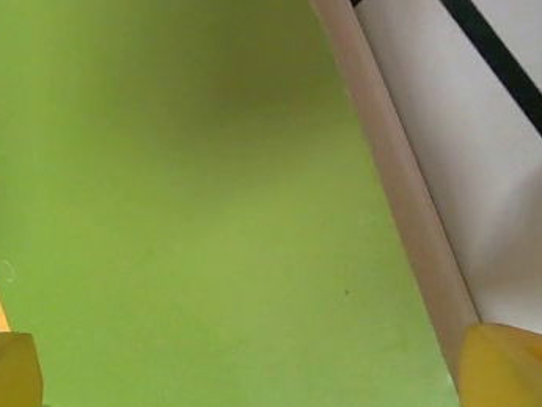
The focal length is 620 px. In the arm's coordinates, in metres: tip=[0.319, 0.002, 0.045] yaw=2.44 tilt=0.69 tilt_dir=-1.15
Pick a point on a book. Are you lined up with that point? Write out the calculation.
Book: at (126, 87)
Going straight down, the gripper lands at: (338, 290)
Error right in the picture ≈ -0.051 m
Error up in the picture ≈ 0.036 m
Picture right, in the arm's axes = (cos(yaw), sin(yaw)) = (cos(2.44), sin(2.44)) = (-0.764, 0.645)
Picture up, in the arm's axes = (-sin(yaw), cos(yaw)) = (-0.645, -0.764)
Move = error right · picture right + error up · picture up = -0.051 · (-0.764, 0.645) + 0.036 · (-0.645, -0.764) = (0.016, -0.060) m
New position = tip + move = (0.319, 0.002) + (0.016, -0.060) = (0.335, -0.058) m
Length of the move = √(0.016² + (-0.060)²) = 0.062 m
Lined up (within 0.02 m)? 0.062 ≥ 0.02, so no
